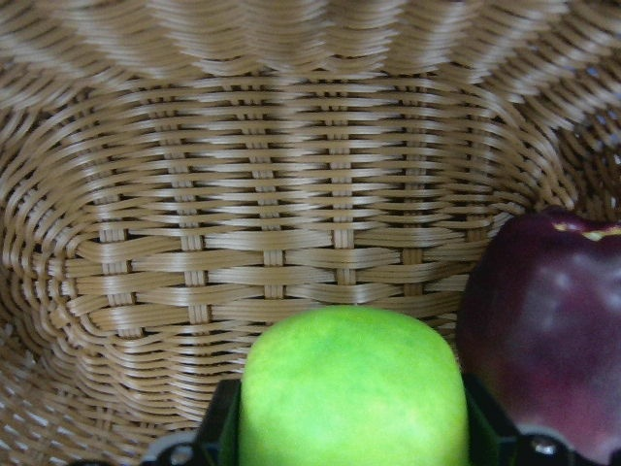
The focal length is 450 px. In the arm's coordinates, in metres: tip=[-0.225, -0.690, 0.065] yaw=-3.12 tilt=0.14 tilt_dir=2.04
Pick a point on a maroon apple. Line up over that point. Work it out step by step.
Maroon apple: pixel (539, 313)
Where the gripper would land: (332, 335)
Offset right in the picture ~ 0.065 m
Offset up in the picture ~ 0.032 m
Picture right, in the arm's axes = (cos(yaw), sin(yaw)) = (cos(-3.12), sin(-3.12)) = (-1.000, -0.022)
Picture up, in the arm's axes = (-sin(yaw), cos(yaw)) = (0.022, -1.000)
Move = offset right * picture right + offset up * picture up = 0.065 * (-1.000, -0.022) + 0.032 * (0.022, -1.000) = (-0.064, -0.033) m
Goal = tip + move = (-0.225, -0.690) + (-0.064, -0.033) = (-0.289, -0.723) m
Length of the move = sqrt((-0.064)**2 + (-0.033)**2) = 0.072 m
Already lined up (within 0.02 m)? 0.072 >= 0.02, so no
